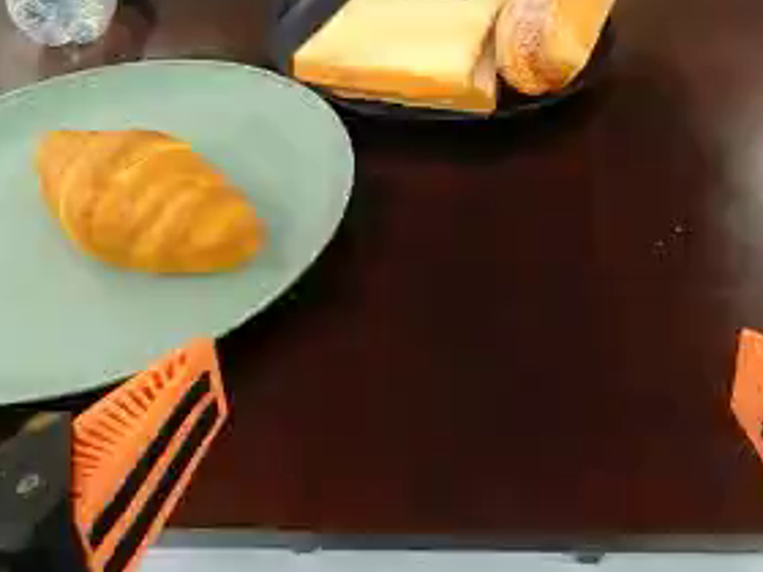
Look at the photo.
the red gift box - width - not in the image
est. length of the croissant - 9.7 centimeters
